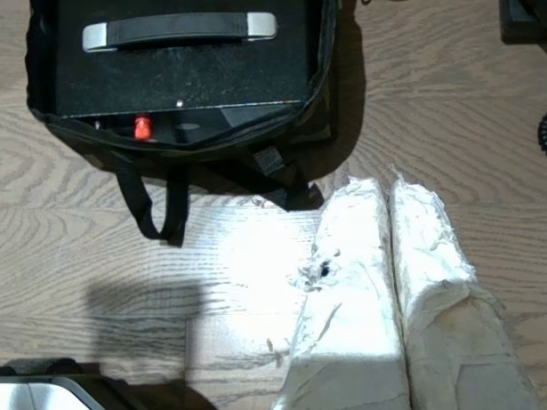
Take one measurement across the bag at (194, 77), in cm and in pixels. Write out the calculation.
True size: about 30.8 cm
Endpoints: (28, 77), (333, 77)
Apparent size = 333 - 28 = 305 px
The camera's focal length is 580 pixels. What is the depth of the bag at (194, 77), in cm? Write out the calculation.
Depth = focal length * true size / apparent size = 580 * 30.8 / 305 = 58.6 cm
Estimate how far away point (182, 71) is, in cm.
58.4
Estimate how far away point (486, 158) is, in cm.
71.4
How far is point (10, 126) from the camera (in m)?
0.737
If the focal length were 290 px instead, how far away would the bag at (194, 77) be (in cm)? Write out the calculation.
Depth = focal length * true size / apparent size = 290 * 30.8 / 305 = 29.3 cm
